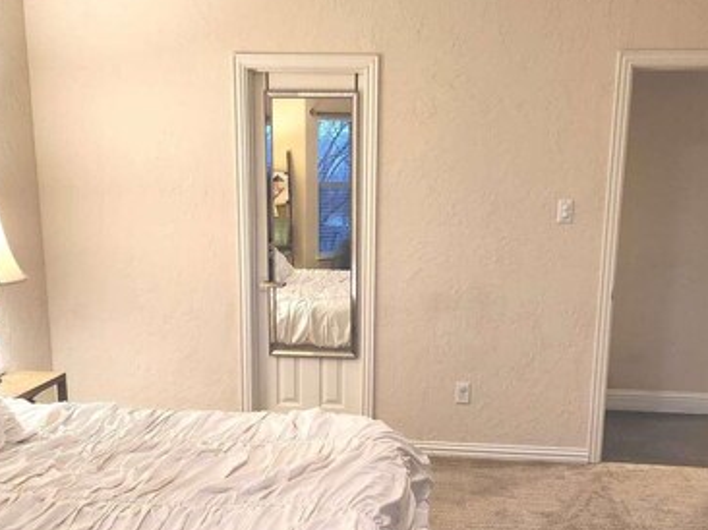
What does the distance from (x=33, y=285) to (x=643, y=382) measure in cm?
376

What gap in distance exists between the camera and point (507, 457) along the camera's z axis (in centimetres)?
399

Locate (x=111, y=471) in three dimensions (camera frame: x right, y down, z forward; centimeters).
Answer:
(-74, 63, 228)

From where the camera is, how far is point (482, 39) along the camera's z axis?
150 inches

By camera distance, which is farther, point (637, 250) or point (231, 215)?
point (637, 250)

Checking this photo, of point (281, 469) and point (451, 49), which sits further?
point (451, 49)

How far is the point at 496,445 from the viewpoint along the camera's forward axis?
401cm

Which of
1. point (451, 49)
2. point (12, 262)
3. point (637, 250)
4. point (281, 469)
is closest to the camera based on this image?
point (281, 469)

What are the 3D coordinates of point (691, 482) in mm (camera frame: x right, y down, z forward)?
(1696, 1090, 3685)

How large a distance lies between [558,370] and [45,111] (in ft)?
9.87

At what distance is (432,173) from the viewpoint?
391 cm

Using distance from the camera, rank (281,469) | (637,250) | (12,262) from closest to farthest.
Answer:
(281,469) → (12,262) → (637,250)

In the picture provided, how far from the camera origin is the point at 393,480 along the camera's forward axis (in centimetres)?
227

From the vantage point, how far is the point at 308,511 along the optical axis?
6.55 feet

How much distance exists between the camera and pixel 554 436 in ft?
13.0

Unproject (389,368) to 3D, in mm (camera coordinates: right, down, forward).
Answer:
(194, 559, 4058)

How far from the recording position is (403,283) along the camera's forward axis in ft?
13.1

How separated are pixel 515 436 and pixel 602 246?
109 centimetres

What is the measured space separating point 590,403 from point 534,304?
0.61 meters

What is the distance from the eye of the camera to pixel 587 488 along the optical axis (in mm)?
3610

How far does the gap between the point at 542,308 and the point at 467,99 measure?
1.12 metres

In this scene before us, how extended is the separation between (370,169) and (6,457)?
2.23 meters

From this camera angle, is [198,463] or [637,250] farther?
[637,250]
